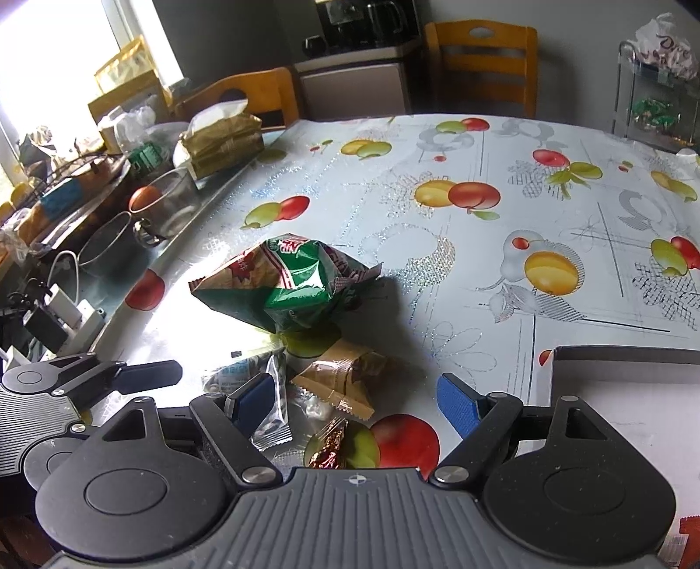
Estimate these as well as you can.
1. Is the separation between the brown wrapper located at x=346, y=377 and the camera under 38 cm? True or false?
True.
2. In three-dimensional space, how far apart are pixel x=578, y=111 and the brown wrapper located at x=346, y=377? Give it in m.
1.464 m.
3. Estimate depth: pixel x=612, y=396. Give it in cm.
17.4 cm.
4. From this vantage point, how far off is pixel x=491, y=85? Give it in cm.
98.5 cm.
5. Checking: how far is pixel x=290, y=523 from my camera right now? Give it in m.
0.042 m.
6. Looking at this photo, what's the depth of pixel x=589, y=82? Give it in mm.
833 mm.
